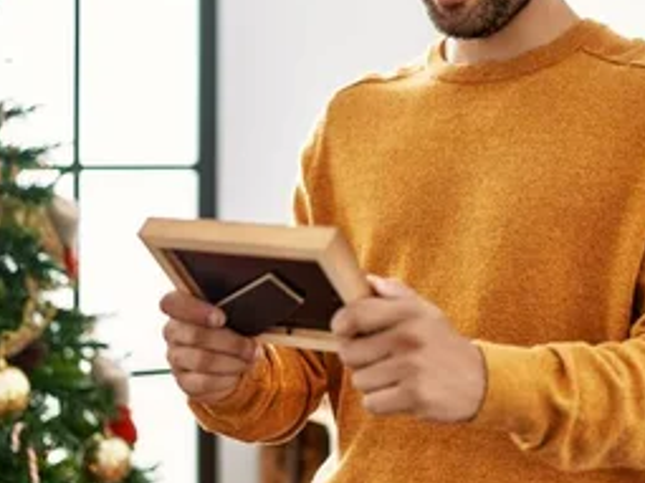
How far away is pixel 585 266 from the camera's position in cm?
118

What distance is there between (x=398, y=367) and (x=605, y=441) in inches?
6.8

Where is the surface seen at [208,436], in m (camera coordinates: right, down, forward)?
(-0.24, 0.42, 3.12)

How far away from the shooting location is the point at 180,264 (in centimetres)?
109

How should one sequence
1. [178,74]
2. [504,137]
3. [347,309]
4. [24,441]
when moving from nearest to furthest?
1. [347,309]
2. [504,137]
3. [24,441]
4. [178,74]

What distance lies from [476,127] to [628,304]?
0.71ft

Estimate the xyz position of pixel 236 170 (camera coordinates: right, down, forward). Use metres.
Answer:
(-0.19, -0.16, 3.11)

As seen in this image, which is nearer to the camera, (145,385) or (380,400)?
(380,400)

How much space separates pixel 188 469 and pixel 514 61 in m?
2.06

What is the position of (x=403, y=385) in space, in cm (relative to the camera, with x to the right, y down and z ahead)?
(6, 10, 96)

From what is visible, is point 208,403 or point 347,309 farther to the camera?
point 208,403

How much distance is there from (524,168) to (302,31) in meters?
1.98

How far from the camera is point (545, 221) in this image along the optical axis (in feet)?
3.90

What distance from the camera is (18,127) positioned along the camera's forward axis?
278 centimetres

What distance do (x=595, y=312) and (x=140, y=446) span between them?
2.06 m

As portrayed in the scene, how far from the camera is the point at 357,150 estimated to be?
135 cm

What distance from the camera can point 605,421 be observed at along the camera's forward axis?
1.01 meters

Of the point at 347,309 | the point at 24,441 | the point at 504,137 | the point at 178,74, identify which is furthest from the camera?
the point at 178,74

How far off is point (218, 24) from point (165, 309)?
1.97 m

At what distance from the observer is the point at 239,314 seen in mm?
1132

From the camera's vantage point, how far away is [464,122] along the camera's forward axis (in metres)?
1.27

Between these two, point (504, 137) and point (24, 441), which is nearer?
point (504, 137)

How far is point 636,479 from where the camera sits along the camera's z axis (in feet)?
3.98
